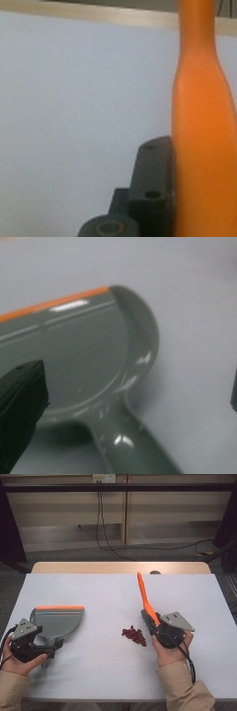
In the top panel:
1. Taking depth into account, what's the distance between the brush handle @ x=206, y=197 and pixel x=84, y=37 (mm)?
329 millimeters.
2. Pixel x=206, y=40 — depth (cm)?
12.3 centimeters.
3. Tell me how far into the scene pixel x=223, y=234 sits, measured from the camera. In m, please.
0.077 meters.
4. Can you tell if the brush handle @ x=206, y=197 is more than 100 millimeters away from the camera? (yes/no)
No.
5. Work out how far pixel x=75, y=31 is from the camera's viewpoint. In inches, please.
16.0 inches.
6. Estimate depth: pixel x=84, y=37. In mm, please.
393 millimeters.
